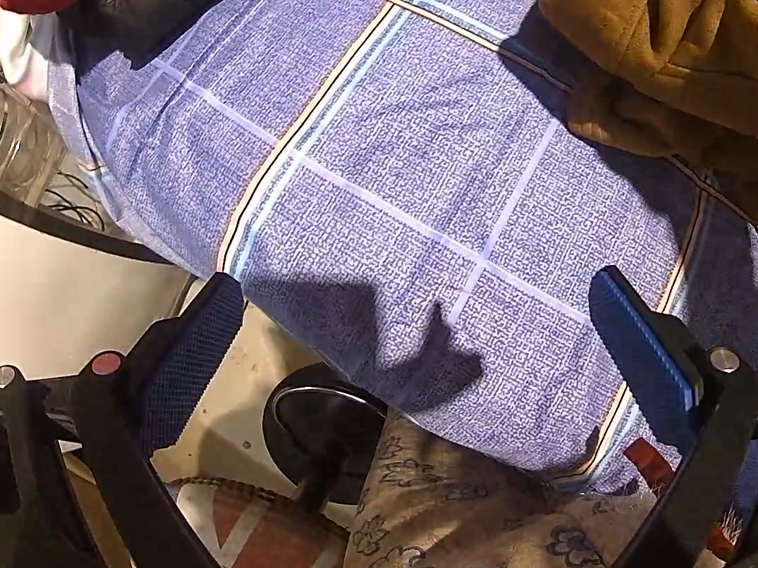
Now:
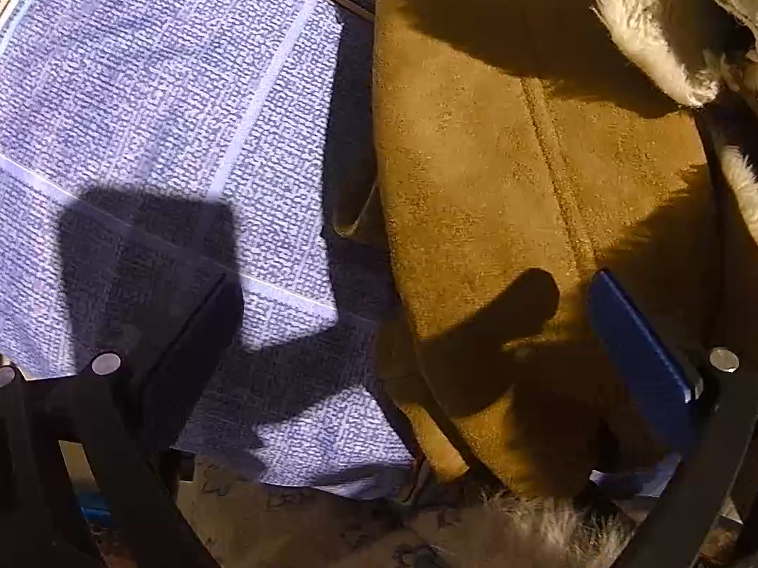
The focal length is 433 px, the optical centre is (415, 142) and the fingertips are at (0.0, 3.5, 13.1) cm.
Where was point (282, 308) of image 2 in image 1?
[536, 302]
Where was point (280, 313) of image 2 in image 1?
[534, 305]
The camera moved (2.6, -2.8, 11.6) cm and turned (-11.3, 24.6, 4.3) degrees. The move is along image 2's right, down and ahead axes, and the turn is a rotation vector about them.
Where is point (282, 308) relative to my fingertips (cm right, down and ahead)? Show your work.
Same point in image 1: (536, 302)
Lens distortion: noticeable, but triangulation still works here
Corrected for the turn = (536, 302) rotated by (11.3, -24.6, -4.3) degrees = (353, 204)
Disparity in y = 204 − 308 = -104 px
Pixels from centre = 204 − 142 = 62 px
Depth = (focal length × move down − pixels from centre × move ahead) ÷ disparity = (433 × (-2.8) − 62 × 11.6) ÷ (-104) = (-1212.4 − 719.2) ÷ (-104) = -1931.6 ÷ (-104) = 18.6 cm
Right of the camera ≈ -6.2 cm
Down from the camera ≈ 7.8 cm
From the fingertips = (right, down, depth) − fingertips = (-6.2, 7.8, 18.6) − (0.0, 3.5, 13.1) = (-6.2, 4.3, 5.5) cm
Between the fingers? no
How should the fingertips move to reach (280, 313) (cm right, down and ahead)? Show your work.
Same point in image 1: (534, 305)
Lens distortion: noticeable, but triangulation still works here
Corrected for the turn = (534, 305) rotated by (11.3, -24.6, -4.3) degrees = (351, 207)
Disparity in y = 207 − 313 = -106 px
Pixels from centre = 207 − 142 = 65 px
Depth = (focal length × move down − pixels from centre × move ahead) ÷ disparity = (433 × (-2.8) − 65 × 11.6) ÷ (-106) = (-1212.4 − 754) ÷ (-106) = -1966.4 ÷ (-106) = 18.6 cm
Right of the camera ≈ -6.3 cm
Down from the camera ≈ 8.0 cm
From the fingertips = (right, down, depth) − fingertips = (-6.3, 8.0, 18.6) − (0.0, 3.5, 13.1) = (-6.3, 4.5, 5.5) cm
Between the fingers? no
